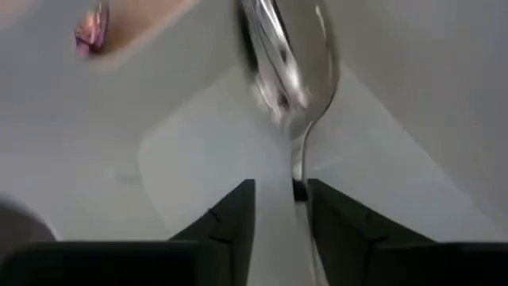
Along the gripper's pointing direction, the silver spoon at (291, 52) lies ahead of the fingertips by 23 millimetres.
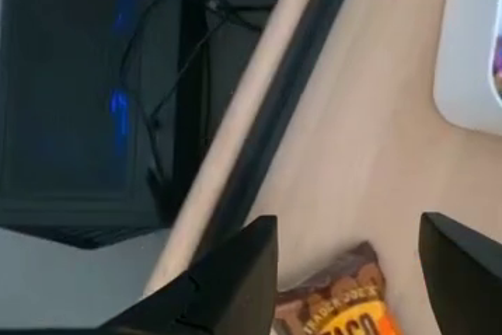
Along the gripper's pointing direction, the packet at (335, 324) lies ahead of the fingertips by 119 millimetres.
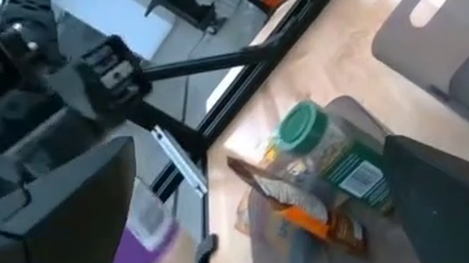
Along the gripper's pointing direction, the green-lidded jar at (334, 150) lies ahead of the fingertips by 175 millimetres.
